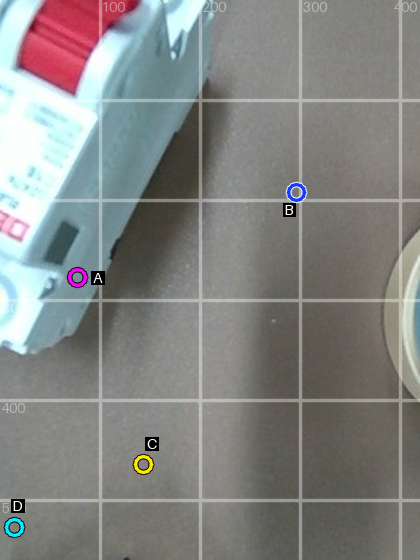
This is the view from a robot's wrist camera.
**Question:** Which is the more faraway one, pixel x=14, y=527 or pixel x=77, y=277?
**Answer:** pixel x=14, y=527

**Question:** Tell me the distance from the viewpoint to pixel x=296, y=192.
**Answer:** 0.152 metres

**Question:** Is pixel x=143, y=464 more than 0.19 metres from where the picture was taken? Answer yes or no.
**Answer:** no

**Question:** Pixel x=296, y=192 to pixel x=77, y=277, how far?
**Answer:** 0.060 metres

